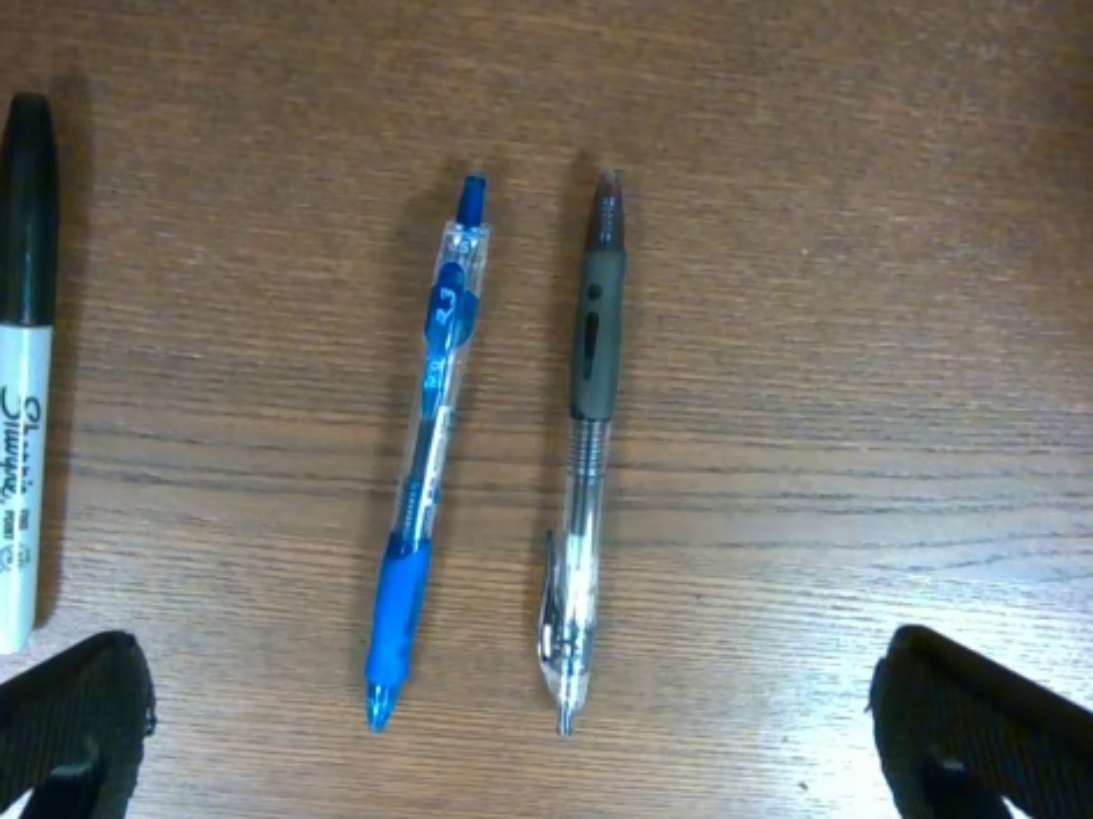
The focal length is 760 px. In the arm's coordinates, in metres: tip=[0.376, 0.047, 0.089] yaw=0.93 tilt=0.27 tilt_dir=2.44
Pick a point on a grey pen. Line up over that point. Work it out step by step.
Grey pen: pixel (569, 599)
Spot straight below the gripper: (511, 461)
Error right in the picture ≈ 0.015 m
Error up in the picture ≈ -0.034 m
Picture right, in the arm's axes = (cos(yaw), sin(yaw)) = (cos(0.93), sin(0.93)) = (0.598, 0.802)
Picture up, in the arm's axes = (-sin(yaw), cos(yaw)) = (-0.802, 0.598)
Move = error right × picture right + error up × picture up = 0.015 × (0.598, 0.802) + (-0.034) × (-0.802, 0.598) = (0.036, -0.008) m
Target = tip + move = (0.376, 0.047) + (0.036, -0.008) = (0.412, 0.039) m
Length of the move = √(0.036² + (-0.008)²) = 0.037 m
Already lined up (within 0.02 m)? 0.037 ≥ 0.02, so no
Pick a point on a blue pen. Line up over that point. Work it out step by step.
Blue pen: pixel (465, 235)
Spot straight below the gripper: (511, 461)
Error right in the picture ≈ -0.011 m
Error up in the picture ≈ 0.057 m
Picture right, in the arm's axes = (cos(yaw), sin(yaw)) = (cos(0.93), sin(0.93)) = (0.598, 0.802)
Picture up, in the arm's axes = (-sin(yaw), cos(yaw)) = (-0.802, 0.598)
Move = error right × picture right + error up × picture up = -0.011 × (0.598, 0.802) + 0.057 × (-0.802, 0.598) = (-0.052, 0.025) m
Target = tip + move = (0.376, 0.047) + (-0.052, 0.025) = (0.324, 0.072) m
Length of the move = √((-0.052)² + 0.025²) = 0.058 m
Already lined up (within 0.02 m)? 0.058 ≥ 0.02, so no
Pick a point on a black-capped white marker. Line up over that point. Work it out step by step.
Black-capped white marker: pixel (26, 189)
Spot straight below the gripper: (511, 461)
Error right in the picture ≈ -0.108 m
Error up in the picture ≈ 0.066 m
Picture right, in the arm's axes = (cos(yaw), sin(yaw)) = (cos(0.93), sin(0.93)) = (0.598, 0.802)
Picture up, in the arm's axes = (-sin(yaw), cos(yaw)) = (-0.802, 0.598)
Move = error right × picture right + error up × picture up = -0.108 × (0.598, 0.802) + 0.066 × (-0.802, 0.598) = (-0.118, -0.047) m
Target = tip + move = (0.376, 0.047) + (-0.118, -0.047) = (0.258, 0.000) m
Length of the move = √((-0.118)² + (-0.047)²) = 0.127 m
Already lined up (within 0.02 m)? 0.127 ≥ 0.02, so no
